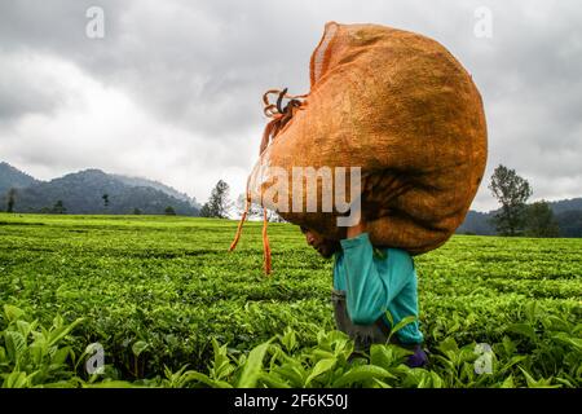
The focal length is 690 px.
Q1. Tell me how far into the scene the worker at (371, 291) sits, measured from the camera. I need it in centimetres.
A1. 303.0 centimetres

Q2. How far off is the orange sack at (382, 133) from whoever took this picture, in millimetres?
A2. 3022 millimetres

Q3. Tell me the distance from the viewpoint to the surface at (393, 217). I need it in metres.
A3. 3.260 metres

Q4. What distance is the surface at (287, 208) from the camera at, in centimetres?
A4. 316.8 centimetres

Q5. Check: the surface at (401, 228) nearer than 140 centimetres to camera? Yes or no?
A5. No

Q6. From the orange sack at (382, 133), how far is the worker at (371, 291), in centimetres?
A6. 69.8 centimetres

